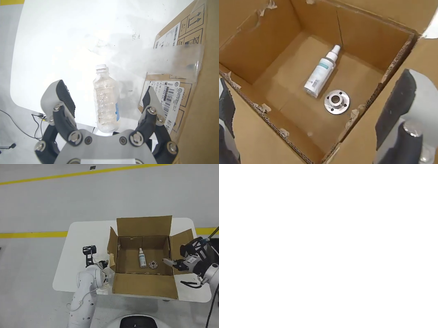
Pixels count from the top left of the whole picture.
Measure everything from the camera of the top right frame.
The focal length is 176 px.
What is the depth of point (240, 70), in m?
0.42
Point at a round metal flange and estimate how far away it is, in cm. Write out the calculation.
Position in the image: (337, 102)
Edges: (323, 102), (350, 102)
Span in pixels = 350 - 323 = 27 px
Physical span ≈ 5.8 cm
Distance = focal length × physical span / span in pixels = 176 × 5.8 / 27 = 37.8 cm
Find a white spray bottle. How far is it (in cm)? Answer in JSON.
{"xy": [322, 71], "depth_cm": 39.9}
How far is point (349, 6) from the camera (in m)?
0.30
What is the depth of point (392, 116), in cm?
8.9
